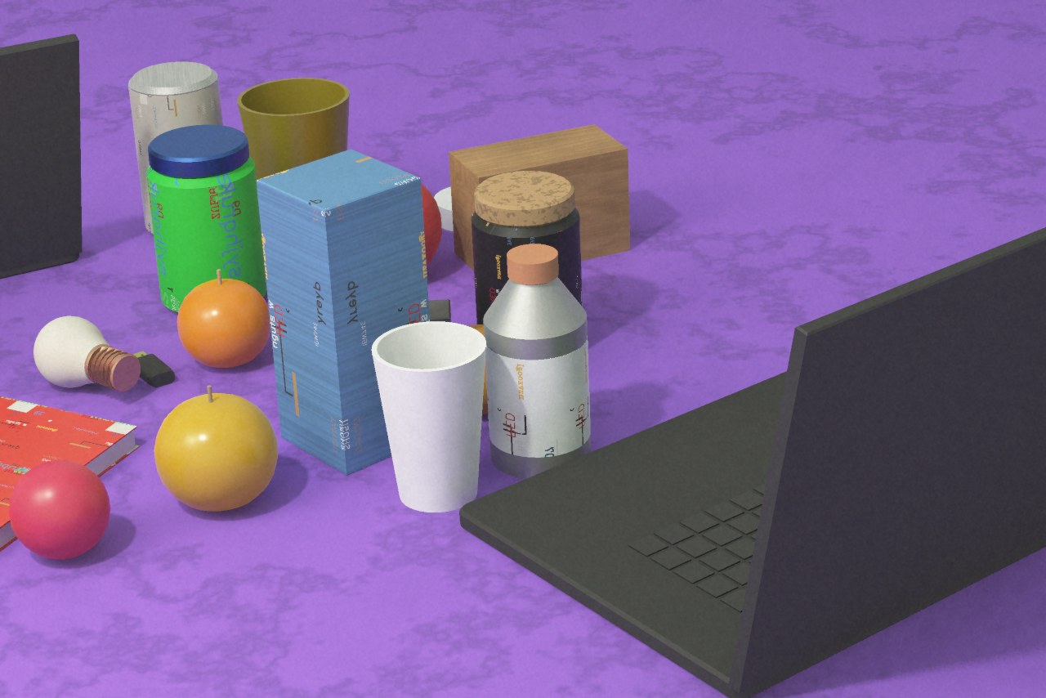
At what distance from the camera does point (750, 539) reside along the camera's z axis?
1.296 metres

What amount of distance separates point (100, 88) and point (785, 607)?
110.6 centimetres

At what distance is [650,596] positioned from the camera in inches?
49.09

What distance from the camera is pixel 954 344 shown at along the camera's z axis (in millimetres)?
1124

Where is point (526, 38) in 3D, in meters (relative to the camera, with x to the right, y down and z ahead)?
(0.003, -0.286, 2.146)

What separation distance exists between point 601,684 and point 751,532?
155 millimetres

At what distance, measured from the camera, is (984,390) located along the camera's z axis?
1165mm

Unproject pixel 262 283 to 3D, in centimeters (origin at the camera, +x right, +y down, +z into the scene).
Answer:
(-18.3, -4.6, 163.0)

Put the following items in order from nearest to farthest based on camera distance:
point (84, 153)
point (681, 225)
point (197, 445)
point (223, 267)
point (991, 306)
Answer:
point (991, 306) < point (197, 445) < point (223, 267) < point (681, 225) < point (84, 153)

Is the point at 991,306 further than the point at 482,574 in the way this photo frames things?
No

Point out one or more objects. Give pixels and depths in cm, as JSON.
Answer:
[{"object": "cup", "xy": [432, 410], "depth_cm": 132.4}, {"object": "box", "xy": [339, 296], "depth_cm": 135.7}]

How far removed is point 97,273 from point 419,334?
41.6 cm

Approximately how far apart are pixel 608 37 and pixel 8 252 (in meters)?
0.679

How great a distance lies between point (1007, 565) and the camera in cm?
127.8

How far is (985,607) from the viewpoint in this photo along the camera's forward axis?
124.5 centimetres

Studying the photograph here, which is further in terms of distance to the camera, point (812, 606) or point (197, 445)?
point (197, 445)

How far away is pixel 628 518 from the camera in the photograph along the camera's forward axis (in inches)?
52.06

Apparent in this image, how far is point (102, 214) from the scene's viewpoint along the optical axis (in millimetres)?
1800
